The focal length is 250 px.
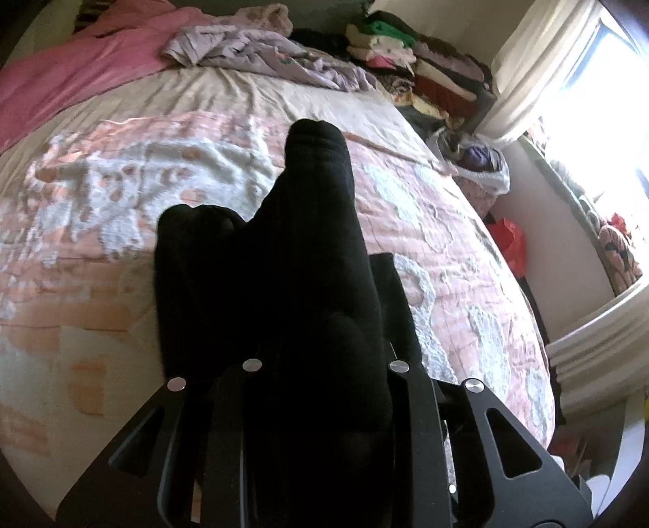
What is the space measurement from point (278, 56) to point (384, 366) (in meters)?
0.798

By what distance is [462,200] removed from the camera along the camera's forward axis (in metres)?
0.506

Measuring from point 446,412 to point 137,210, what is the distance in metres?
0.299

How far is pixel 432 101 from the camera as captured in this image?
48.06 inches

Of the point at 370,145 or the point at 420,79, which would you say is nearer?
the point at 370,145

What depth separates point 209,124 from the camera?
1.121ft

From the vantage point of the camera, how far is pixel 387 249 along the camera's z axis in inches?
12.29

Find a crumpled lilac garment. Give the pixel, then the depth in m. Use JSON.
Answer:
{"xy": [264, 53], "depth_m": 0.548}

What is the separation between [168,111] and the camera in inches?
13.33

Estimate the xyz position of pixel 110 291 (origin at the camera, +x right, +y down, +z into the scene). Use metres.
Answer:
(-0.192, 0.030, 0.163)

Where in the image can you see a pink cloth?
[81,69]

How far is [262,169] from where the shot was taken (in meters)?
0.309

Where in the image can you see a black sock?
(284, 252)

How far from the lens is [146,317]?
6.61 inches

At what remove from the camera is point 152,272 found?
190 mm

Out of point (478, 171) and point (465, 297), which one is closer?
point (465, 297)

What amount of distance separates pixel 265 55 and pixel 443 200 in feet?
2.123

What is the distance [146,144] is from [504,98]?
72.42 inches

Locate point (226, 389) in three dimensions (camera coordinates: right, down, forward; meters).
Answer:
(-0.030, 0.041, 0.066)

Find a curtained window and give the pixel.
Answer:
(588,94)
